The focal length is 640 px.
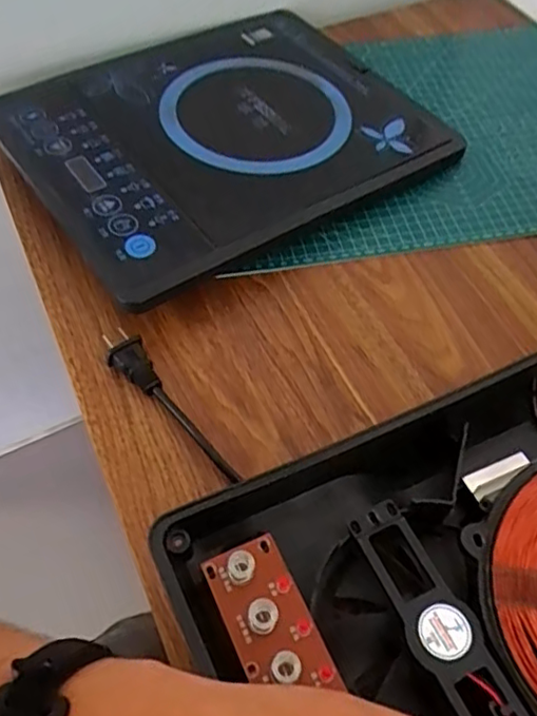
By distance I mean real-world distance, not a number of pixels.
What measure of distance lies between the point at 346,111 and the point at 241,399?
11.50 inches

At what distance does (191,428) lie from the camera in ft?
1.372

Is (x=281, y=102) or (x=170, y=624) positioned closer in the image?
(x=170, y=624)

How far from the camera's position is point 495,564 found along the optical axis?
324 mm

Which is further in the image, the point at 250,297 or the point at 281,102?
the point at 281,102

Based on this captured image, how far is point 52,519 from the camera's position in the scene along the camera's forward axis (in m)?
1.318

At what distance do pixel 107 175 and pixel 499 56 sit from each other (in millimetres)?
446

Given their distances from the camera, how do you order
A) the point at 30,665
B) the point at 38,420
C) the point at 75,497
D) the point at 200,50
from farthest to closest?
the point at 75,497, the point at 38,420, the point at 200,50, the point at 30,665

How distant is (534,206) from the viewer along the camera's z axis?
0.543 metres

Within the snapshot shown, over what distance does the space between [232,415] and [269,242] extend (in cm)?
14.1

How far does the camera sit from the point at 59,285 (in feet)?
1.607

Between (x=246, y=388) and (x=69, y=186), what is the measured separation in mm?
222

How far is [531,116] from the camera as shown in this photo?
621mm

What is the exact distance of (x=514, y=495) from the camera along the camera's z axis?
34.2 cm

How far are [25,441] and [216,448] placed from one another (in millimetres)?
909

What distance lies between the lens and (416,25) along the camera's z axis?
0.690 metres

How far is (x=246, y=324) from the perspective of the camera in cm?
46.7

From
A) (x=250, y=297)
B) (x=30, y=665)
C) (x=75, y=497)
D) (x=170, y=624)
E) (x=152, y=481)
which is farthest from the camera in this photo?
(x=75, y=497)

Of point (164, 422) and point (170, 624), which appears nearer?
point (170, 624)

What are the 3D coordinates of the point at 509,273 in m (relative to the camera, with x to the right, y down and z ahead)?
(0.186, -0.065, 0.495)

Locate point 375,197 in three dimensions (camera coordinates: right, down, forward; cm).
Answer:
(8.9, -13.4, 53.1)

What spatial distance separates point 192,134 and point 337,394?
26.6cm

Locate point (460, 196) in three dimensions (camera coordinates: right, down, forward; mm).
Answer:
(164, -138, 545)
